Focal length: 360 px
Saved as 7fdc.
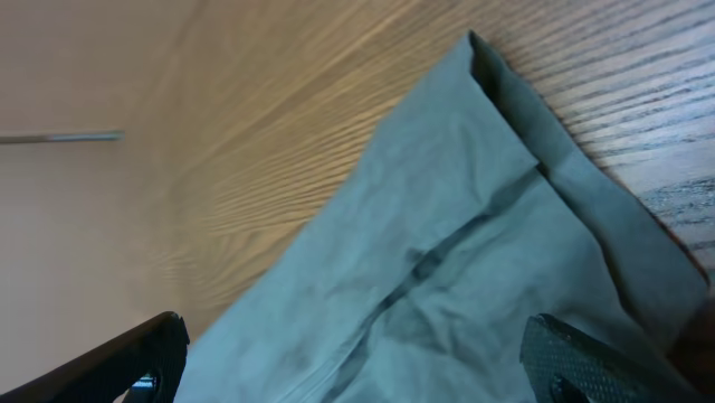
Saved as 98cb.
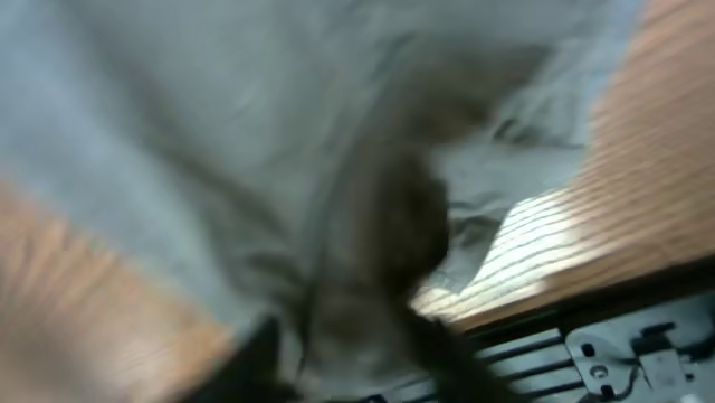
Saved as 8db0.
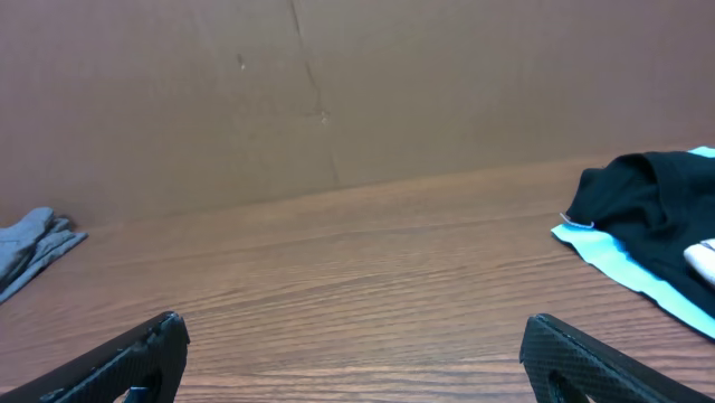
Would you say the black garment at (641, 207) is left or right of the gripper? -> Right
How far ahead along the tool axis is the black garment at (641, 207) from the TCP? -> 24.7 centimetres
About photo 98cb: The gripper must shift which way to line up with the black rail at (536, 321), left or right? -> Right
